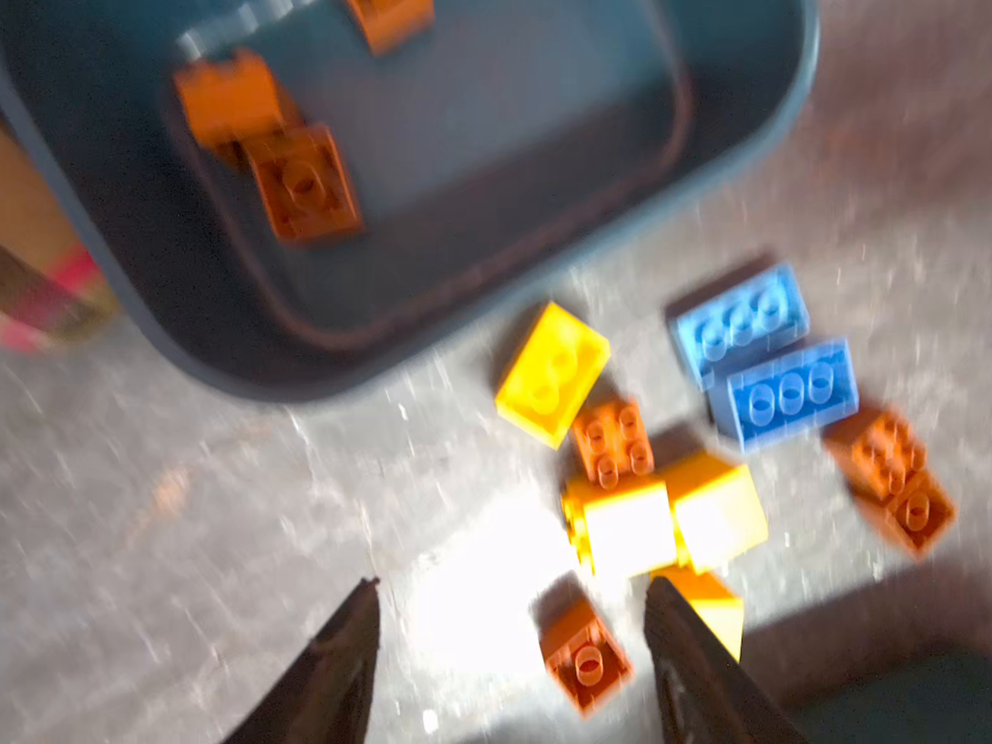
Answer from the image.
Prompt: In a Cartesian frame with y pointing up over the image, would subtracting the y of the brown lego @ [588, 665] from the y of the yellow lego @ [562, 358] give a positive or negative number?
Response: positive

Prompt: When a scanner sweeps this picture from top to bottom, does it reach the brown lego @ [588, 665] later than the yellow lego @ [562, 358]?
Response: yes

